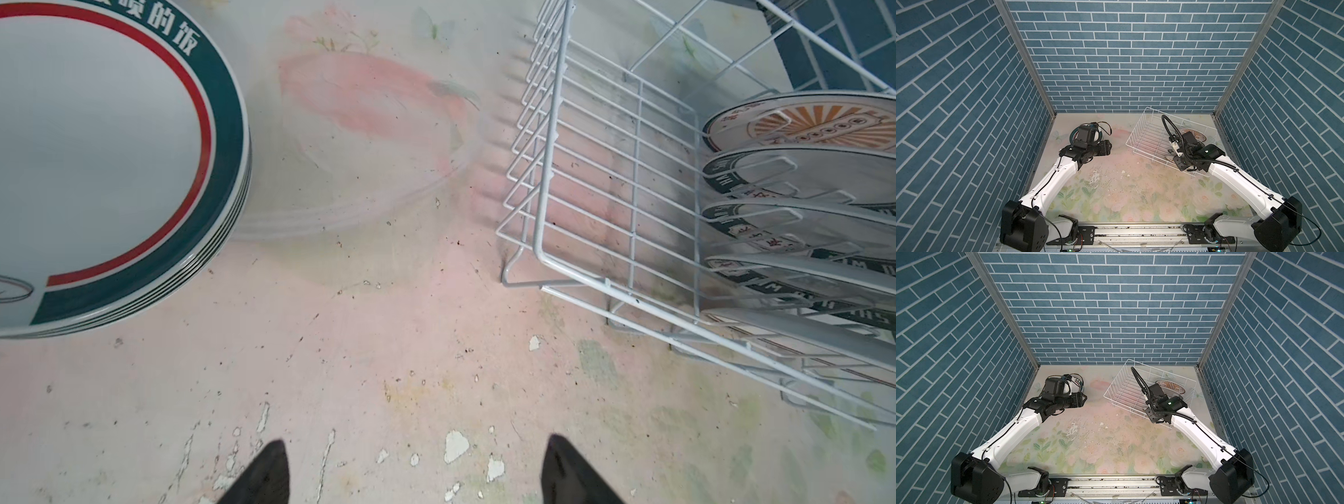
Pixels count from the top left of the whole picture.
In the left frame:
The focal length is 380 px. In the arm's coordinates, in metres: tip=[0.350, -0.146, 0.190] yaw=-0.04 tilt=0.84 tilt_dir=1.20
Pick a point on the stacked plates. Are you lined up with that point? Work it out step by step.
Stacked plates: at (60, 145)
Spot straight below the gripper: (316, 399)
Error right in the image ≈ -0.158 m
Error up in the image ≈ 0.136 m
Image right, in the arm's axes = (cos(yaw), sin(yaw)) = (cos(-0.04), sin(-0.04)) = (0.999, -0.040)
Image up, in the arm's axes = (-sin(yaw), cos(yaw)) = (0.040, 0.999)
Move = error right × image right + error up × image up = -0.158 × (0.999, -0.040) + 0.136 × (0.040, 0.999) = (-0.152, 0.142) m
Goal = tip + move = (0.350, -0.146) + (-0.152, 0.142) = (0.198, -0.004) m
Distance to move = √((-0.152)² + 0.142²) = 0.208 m
Lined up (within 0.02 m)? 0.208 ≥ 0.02, so no
